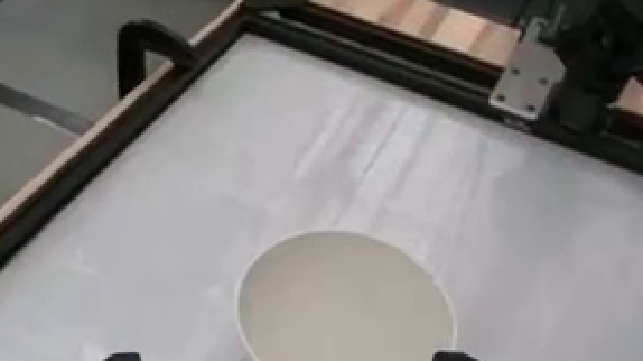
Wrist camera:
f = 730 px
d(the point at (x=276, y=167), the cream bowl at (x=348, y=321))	218 millimeters.
